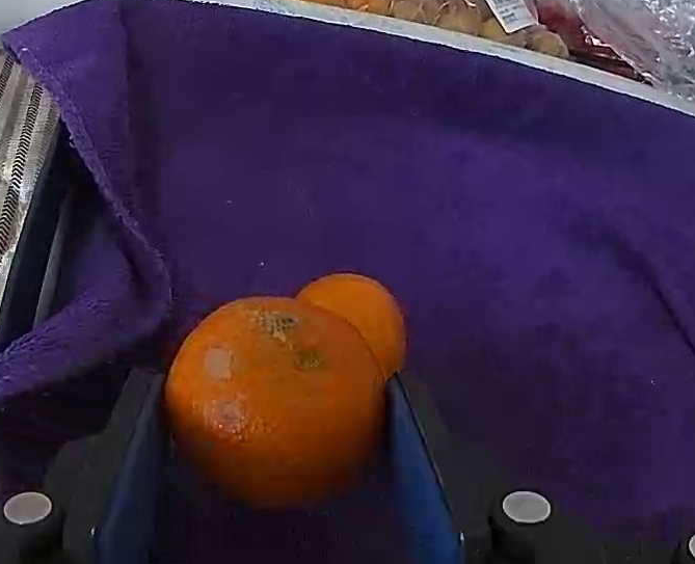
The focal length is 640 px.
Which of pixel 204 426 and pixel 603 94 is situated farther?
pixel 603 94

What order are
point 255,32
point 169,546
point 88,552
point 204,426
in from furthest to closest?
point 255,32
point 169,546
point 204,426
point 88,552

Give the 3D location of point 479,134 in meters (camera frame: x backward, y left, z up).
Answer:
(-0.263, -0.057, 0.062)

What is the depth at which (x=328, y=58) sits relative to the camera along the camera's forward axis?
23.7cm

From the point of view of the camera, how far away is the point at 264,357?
0.106m

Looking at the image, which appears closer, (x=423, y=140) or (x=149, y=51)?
(x=149, y=51)

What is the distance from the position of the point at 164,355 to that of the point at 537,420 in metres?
0.107

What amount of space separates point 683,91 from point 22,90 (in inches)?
13.18

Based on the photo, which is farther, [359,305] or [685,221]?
[685,221]

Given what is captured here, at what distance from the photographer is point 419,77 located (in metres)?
0.251

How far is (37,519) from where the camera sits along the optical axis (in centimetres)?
7.1

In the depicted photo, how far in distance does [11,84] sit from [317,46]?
0.405 ft

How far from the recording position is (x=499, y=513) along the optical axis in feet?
0.256

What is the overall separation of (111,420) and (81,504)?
0.020 metres

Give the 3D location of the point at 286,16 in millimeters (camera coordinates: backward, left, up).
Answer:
(-231, 22, 103)

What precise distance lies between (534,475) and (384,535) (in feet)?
0.160

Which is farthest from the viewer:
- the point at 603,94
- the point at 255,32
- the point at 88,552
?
the point at 603,94

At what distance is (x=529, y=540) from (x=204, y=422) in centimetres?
5.5

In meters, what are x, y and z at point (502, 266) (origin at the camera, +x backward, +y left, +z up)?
(-0.219, -0.054, 0.005)

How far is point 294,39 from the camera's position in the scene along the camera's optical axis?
0.759ft

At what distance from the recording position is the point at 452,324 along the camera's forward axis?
0.637ft

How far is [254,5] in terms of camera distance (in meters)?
0.234

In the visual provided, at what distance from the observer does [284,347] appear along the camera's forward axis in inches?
4.28
